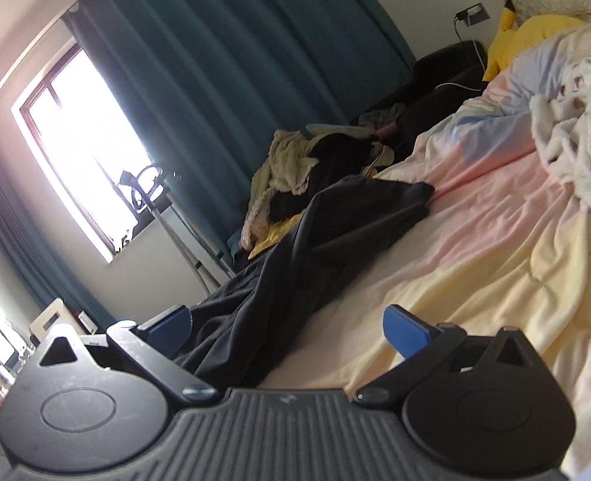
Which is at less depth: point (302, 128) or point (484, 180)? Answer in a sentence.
Looking at point (302, 128) and point (484, 180), the camera sits closer to point (484, 180).
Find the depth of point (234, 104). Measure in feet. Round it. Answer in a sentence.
Point (234, 104) has a depth from the camera of 5 ft.
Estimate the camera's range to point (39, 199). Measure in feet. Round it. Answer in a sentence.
Relative to the camera, point (39, 199) sits at a depth of 5 ft.
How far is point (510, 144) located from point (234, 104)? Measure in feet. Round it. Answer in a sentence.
The direct distance between point (510, 144) and point (234, 104) works out to 5 ft.
